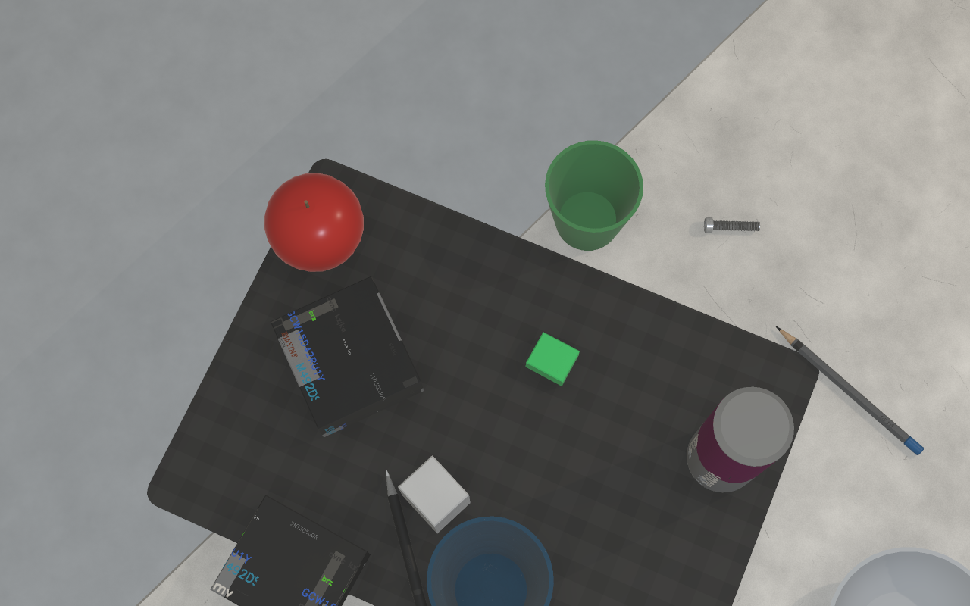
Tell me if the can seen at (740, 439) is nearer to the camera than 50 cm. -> nope
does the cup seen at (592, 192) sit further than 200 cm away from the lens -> nope
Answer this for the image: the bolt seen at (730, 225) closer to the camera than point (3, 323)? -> yep
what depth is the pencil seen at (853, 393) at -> ~98 cm
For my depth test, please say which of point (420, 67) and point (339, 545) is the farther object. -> point (420, 67)
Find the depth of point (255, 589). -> ~92 cm
